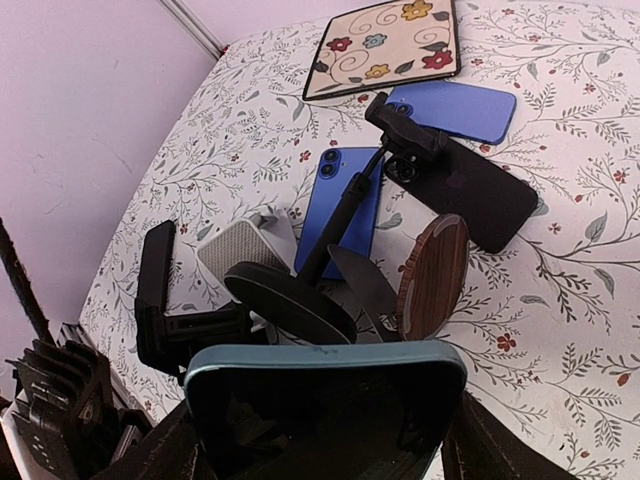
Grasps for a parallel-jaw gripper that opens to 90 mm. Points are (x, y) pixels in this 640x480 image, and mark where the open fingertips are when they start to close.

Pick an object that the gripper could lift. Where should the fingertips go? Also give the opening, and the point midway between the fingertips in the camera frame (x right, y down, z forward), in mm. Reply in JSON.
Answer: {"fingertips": [[386, 154], [408, 98]], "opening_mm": 69, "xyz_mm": [70, -103, 296]}

